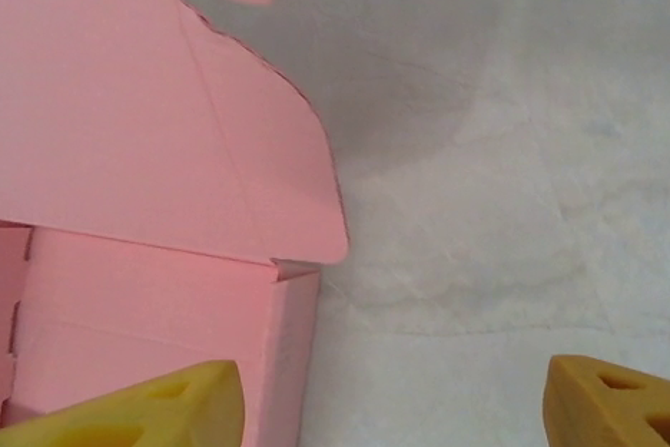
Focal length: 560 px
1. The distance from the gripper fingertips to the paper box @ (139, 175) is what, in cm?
Approx. 12.2 centimetres
